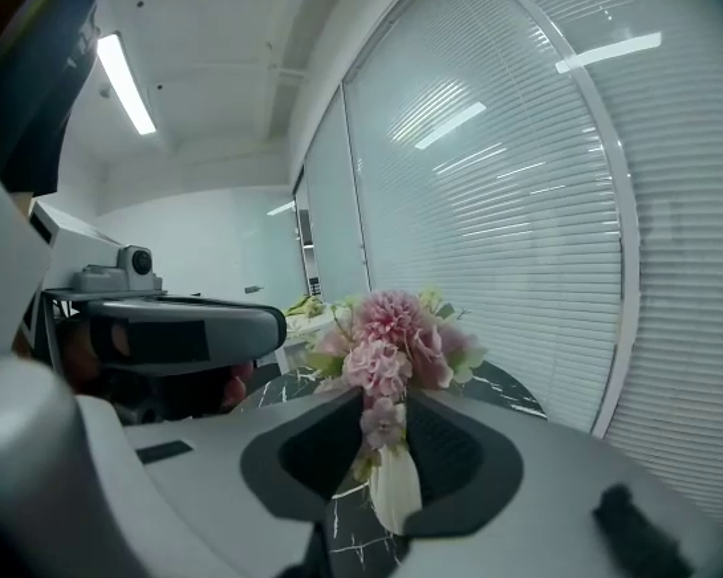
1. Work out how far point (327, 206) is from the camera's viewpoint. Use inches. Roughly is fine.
About 63 inches.
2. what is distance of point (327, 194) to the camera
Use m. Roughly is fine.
About 1.56 metres.
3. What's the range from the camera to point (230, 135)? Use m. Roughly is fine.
About 2.44 metres.
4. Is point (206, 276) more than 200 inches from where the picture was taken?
No.
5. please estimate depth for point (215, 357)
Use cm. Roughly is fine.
About 8 centimetres.
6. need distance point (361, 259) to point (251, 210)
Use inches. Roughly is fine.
About 92 inches.
